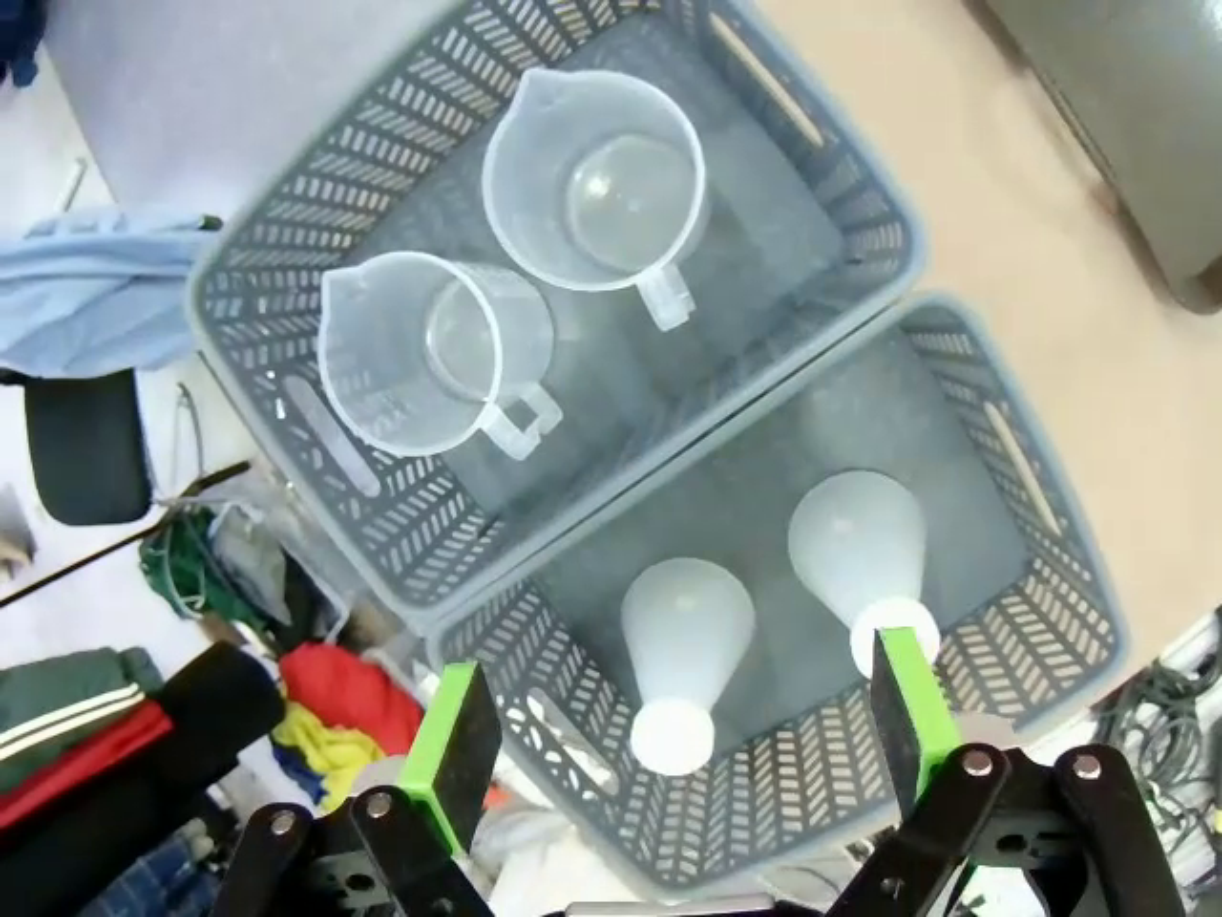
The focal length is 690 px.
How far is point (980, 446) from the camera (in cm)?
36.8
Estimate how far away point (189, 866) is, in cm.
83.2
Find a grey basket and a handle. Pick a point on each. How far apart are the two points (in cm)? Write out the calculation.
Grey basket: at (821, 247), depth ≈ 36.9 cm
Handle: at (663, 291), depth ≈ 29.7 cm
Gap across the image ≈ 10.7 cm
Depth gap = 36.9 - 29.7 = 7.2 cm
Total distance = √(gap across the image² + depth gap²) = √(10.7² + 7.2²) = 12.9 cm
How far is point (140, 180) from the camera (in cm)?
140.9
